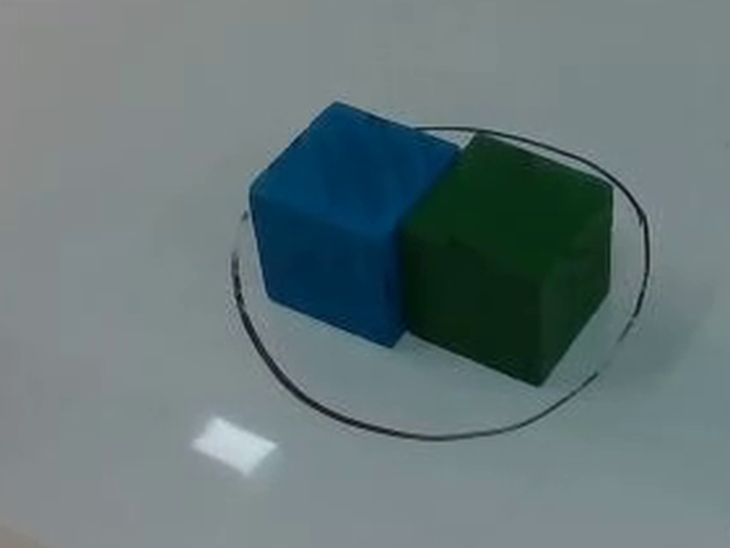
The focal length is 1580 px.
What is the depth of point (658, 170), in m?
0.571
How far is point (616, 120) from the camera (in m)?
0.590
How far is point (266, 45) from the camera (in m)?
0.625
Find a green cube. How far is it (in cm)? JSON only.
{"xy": [507, 237], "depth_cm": 47.4}
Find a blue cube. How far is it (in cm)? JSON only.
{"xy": [336, 198], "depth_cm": 48.6}
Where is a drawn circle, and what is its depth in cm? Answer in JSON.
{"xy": [284, 336], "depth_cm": 51.9}
